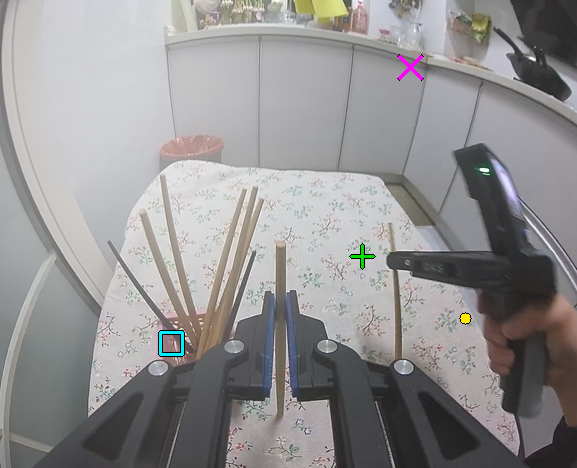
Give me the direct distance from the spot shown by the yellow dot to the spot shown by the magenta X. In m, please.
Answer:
around 1.100 m
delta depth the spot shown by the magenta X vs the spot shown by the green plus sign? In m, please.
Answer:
around 0.420 m
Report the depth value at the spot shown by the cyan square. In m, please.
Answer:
around 0.209 m
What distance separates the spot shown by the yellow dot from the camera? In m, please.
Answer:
around 0.314 m
